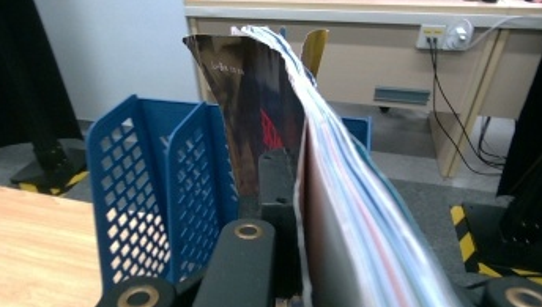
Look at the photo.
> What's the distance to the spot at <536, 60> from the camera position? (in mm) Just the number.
1221
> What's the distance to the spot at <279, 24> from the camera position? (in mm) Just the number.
1350
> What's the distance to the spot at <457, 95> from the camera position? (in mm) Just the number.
1348
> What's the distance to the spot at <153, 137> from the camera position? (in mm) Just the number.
397
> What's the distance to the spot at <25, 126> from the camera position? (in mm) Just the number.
1545
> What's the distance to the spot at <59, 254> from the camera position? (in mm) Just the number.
533
